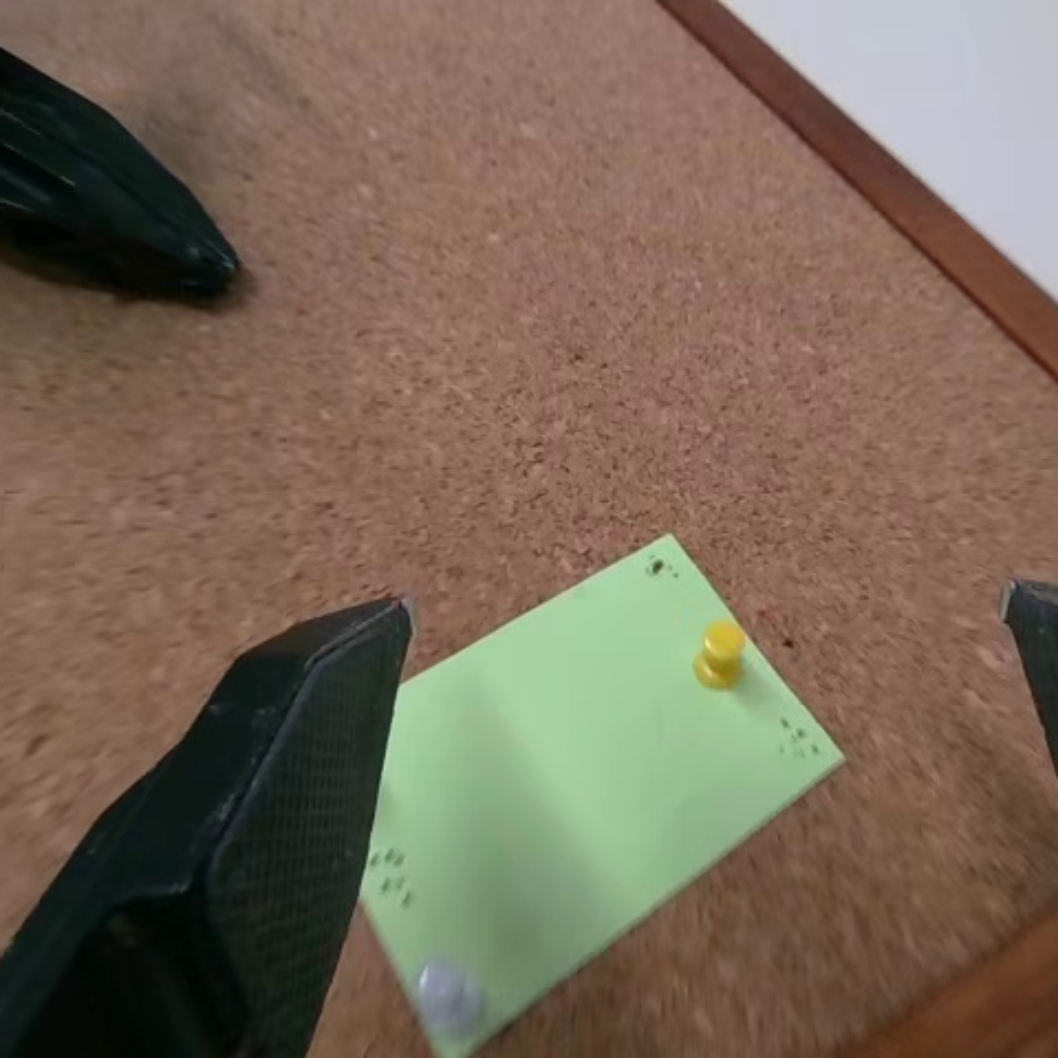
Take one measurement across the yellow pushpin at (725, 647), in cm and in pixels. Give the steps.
True size ≈ 1.2 cm
Opposite edges: (710, 688), (734, 624)
Size in pixels = √((734 - 710)² + (688 - 624)²) = 68 px
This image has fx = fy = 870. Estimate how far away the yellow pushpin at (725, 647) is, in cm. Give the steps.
Depth = focal length · true size / size in pixels = 870 · 1.2 / 68 = 15.4 cm
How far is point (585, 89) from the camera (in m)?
0.246
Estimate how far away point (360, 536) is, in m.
0.157
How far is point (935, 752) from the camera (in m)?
0.144
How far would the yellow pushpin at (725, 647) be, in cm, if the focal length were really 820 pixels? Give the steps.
Depth = focal length · true size / size in pixels = 820 · 1.2 / 68 = 14.5 cm
